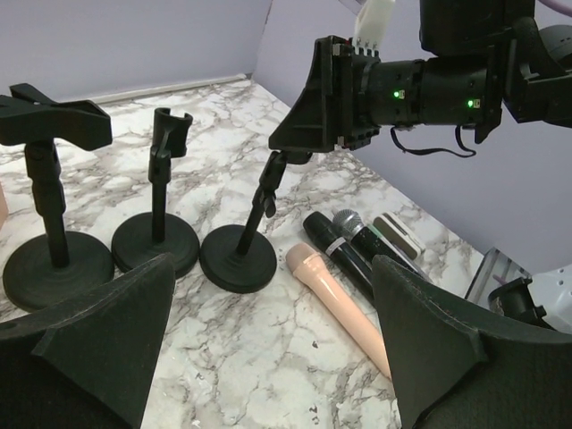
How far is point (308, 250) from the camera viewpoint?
50.7 cm

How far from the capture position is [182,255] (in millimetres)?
464

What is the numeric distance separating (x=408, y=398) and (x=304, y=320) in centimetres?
38.4

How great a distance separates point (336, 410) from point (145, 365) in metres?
0.357

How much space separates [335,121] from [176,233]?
0.902 feet

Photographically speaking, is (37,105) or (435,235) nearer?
(37,105)

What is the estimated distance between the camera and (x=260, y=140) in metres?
0.740

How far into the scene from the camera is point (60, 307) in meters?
0.090

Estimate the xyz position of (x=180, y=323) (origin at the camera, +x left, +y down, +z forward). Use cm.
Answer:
(13.0, 12.5, 41.8)

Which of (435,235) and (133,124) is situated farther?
(435,235)

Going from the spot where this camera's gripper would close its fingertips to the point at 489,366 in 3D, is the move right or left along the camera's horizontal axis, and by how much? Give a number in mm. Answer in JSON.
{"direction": "right", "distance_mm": 43}

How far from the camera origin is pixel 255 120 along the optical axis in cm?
79.1

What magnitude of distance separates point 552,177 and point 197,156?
25.62 inches

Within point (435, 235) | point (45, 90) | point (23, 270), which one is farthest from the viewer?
point (435, 235)

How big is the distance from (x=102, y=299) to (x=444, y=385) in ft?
0.294

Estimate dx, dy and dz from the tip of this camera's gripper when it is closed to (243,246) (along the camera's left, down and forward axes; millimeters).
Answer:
(56, 19, 337)

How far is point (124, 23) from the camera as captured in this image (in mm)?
616

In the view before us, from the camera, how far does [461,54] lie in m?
0.261

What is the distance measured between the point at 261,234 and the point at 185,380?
232 mm

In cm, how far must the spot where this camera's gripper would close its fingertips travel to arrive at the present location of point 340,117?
21.8

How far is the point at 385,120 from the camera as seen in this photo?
1.031 ft

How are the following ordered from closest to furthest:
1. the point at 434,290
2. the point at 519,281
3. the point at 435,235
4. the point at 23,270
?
the point at 434,290
the point at 23,270
the point at 519,281
the point at 435,235

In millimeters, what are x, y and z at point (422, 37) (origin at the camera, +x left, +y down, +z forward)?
(-102, -139, 266)

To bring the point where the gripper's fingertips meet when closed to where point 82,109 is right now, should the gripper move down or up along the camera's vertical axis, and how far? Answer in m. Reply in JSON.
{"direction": "up", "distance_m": 0.104}

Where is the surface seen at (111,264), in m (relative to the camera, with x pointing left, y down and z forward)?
(0.217, 0.055, 0.425)

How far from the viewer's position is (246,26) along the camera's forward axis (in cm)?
83.6

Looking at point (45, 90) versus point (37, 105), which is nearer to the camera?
point (37, 105)
